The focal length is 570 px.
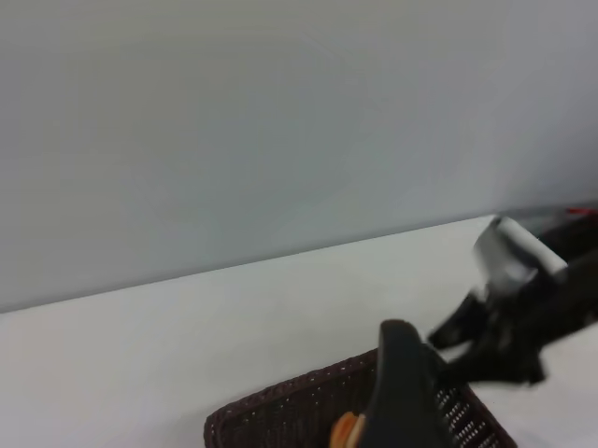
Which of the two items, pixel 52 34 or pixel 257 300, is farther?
pixel 257 300

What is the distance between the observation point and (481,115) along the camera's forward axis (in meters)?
0.933

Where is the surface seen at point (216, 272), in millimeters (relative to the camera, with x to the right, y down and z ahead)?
(-141, 65, 905)

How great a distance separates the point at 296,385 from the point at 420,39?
0.480 m

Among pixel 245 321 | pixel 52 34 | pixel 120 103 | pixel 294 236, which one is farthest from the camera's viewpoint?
pixel 294 236

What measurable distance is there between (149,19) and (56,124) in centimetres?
16.0

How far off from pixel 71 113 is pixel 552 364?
2.400ft

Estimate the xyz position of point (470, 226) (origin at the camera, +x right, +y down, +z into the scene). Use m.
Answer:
(0.321, -0.009, 1.117)

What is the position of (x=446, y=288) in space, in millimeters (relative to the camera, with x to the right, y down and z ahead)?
(233, 96, 952)

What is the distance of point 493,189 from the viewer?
3.608 feet

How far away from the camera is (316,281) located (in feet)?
3.029

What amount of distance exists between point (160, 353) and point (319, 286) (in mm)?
273

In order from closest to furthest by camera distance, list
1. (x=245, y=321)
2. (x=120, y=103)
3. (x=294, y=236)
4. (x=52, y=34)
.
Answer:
(x=52, y=34)
(x=120, y=103)
(x=245, y=321)
(x=294, y=236)

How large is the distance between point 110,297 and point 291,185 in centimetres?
31.1

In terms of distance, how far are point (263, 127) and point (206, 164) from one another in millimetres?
92

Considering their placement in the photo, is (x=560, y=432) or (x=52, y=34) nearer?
(x=52, y=34)

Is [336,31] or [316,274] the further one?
[316,274]

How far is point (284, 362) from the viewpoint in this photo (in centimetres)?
77.7

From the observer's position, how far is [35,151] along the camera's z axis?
663 mm

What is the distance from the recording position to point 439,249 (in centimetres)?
104.0

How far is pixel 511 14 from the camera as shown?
808 millimetres

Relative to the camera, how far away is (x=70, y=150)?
0.679 meters

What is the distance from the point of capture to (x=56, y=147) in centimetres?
66.9
